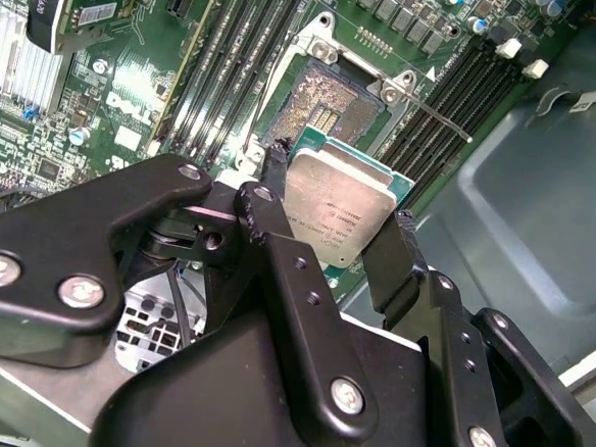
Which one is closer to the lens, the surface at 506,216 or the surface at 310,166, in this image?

surface at 310,166

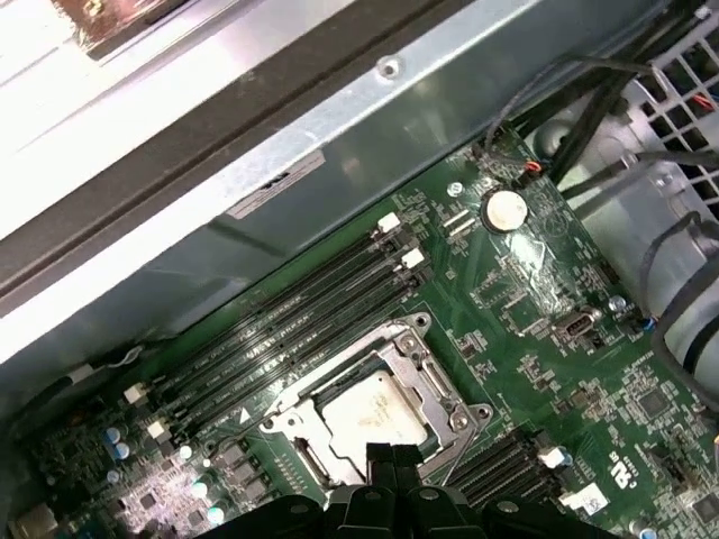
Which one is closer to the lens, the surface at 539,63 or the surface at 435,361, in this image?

surface at 539,63

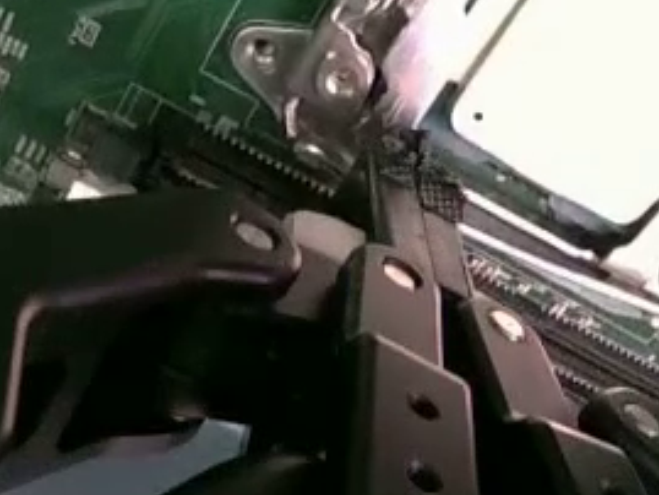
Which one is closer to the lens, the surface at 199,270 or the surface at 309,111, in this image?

surface at 199,270

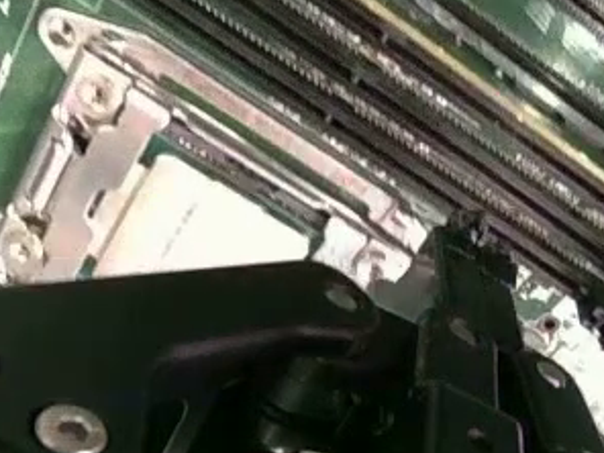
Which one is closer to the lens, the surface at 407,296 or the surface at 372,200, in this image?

surface at 407,296

